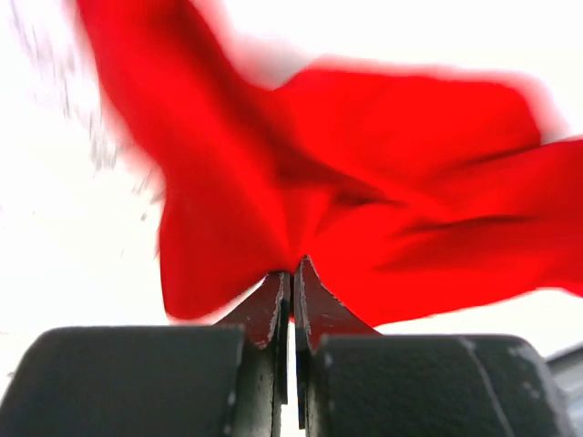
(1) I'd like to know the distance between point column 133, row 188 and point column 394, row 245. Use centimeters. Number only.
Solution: 23.1
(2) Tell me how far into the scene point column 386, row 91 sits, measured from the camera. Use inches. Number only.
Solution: 12.4
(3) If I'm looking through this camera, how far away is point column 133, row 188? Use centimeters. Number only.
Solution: 27.9
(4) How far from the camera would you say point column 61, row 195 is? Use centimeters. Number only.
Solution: 26.2
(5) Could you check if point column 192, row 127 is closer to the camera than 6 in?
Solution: No
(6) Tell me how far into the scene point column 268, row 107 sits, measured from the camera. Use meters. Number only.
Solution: 0.276
